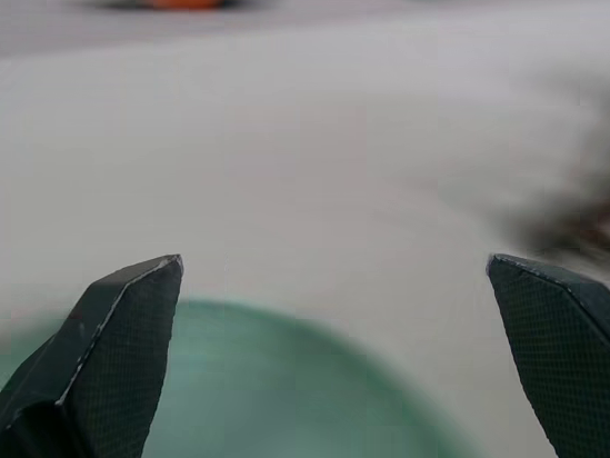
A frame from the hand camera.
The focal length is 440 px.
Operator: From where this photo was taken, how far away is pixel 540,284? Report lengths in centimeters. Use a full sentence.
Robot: In this image, the depth of pixel 540,284 is roughly 8.2 centimeters.
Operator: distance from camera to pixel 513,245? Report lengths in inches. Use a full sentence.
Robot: The estimated depth of pixel 513,245 from the camera is 8.4 inches.
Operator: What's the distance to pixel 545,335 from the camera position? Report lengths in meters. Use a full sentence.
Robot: Relative to the camera, pixel 545,335 sits at a depth of 0.080 meters.
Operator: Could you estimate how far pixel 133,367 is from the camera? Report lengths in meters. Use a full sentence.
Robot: Measured from the camera, pixel 133,367 is 0.073 meters away.
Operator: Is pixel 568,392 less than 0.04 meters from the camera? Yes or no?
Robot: No
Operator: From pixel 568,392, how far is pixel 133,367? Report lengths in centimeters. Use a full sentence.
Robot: Between pixel 568,392 and pixel 133,367, the distance is 7.3 centimeters.
